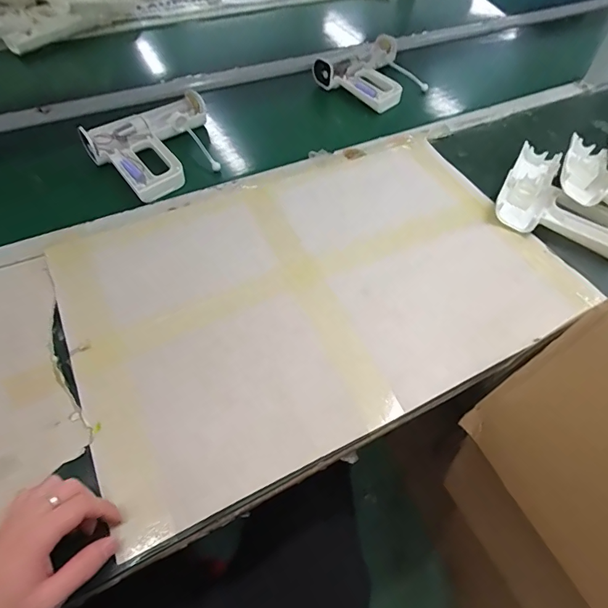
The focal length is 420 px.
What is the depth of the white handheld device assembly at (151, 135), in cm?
70.0
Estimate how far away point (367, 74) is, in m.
0.861
